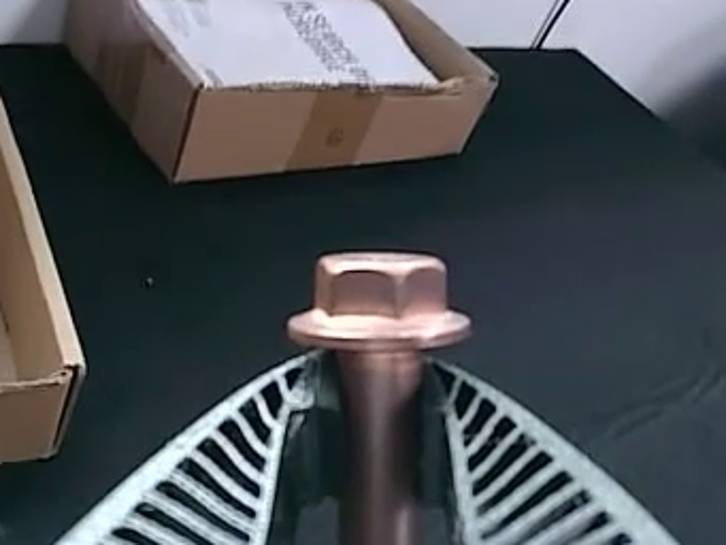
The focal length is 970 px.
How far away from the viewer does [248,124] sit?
43.9 centimetres

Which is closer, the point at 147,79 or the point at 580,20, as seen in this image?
the point at 147,79

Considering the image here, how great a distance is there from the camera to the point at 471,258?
1.565ft

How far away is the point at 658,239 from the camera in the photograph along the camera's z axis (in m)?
0.57

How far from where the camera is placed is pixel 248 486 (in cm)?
10.5

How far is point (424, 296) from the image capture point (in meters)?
0.13

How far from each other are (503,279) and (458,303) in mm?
39

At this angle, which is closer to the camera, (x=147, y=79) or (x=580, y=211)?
(x=147, y=79)

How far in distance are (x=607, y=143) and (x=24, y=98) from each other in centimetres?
38.7

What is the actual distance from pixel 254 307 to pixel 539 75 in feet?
1.34

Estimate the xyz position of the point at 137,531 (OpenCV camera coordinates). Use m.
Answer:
(-0.022, 0.025, 0.098)

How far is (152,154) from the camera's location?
0.44 m

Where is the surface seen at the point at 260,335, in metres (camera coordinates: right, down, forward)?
(-0.039, 0.024, 0.376)

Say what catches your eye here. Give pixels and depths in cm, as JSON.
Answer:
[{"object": "copper bolt", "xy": [377, 452], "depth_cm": 12.6}]

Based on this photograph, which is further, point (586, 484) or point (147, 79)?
point (147, 79)

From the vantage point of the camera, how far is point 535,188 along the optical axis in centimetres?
56.4

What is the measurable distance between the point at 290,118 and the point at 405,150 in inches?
3.63

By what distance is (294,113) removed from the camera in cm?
45.4
